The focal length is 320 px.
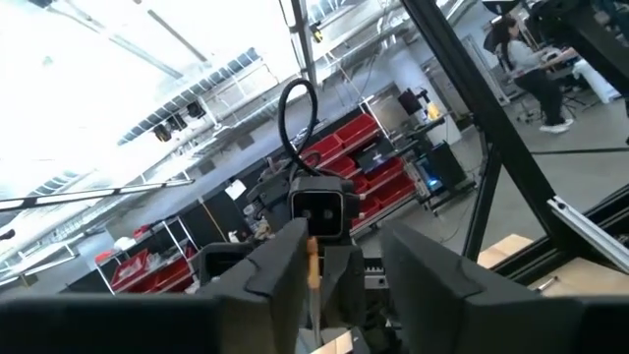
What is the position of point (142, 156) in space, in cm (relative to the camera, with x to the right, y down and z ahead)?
(-244.9, -32.1, 442.2)

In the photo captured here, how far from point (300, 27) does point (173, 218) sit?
3.141 m

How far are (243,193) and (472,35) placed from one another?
4311mm

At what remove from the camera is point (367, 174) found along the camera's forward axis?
4277 mm

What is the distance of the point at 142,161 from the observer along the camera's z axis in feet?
14.546

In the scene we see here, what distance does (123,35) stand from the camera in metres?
2.858

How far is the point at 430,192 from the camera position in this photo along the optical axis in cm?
404.8

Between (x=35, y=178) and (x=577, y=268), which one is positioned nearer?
(x=577, y=268)

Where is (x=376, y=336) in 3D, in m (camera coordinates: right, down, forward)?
(0.104, 0.273, 0.551)

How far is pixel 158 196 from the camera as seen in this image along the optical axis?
188.56 inches

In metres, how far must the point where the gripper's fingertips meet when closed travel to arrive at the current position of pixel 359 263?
0.139

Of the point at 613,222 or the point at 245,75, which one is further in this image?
the point at 245,75

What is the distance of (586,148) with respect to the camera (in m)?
2.970

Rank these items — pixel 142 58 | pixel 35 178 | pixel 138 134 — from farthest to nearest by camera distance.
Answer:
pixel 138 134, pixel 35 178, pixel 142 58

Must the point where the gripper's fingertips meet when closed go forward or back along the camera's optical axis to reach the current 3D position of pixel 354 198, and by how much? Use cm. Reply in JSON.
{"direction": "forward", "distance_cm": 16.4}

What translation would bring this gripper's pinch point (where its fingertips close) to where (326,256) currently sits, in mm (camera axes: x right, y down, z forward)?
(-3, 39, 133)

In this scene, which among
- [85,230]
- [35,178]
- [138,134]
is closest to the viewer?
[35,178]

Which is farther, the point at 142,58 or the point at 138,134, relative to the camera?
the point at 138,134

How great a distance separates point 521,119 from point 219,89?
15.534 feet

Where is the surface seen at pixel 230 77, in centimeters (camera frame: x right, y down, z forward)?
(-114.2, -135.2, 418.1)

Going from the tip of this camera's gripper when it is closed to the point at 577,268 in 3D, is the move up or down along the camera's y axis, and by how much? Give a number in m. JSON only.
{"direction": "down", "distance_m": 0.124}

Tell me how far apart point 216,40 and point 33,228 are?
357.6 centimetres

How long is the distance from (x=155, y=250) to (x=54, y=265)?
1.538 metres

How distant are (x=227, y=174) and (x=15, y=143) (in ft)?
7.825

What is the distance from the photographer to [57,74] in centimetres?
274.4

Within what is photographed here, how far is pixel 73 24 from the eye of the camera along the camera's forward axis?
97.73 inches

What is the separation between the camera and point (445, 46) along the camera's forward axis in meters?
0.526
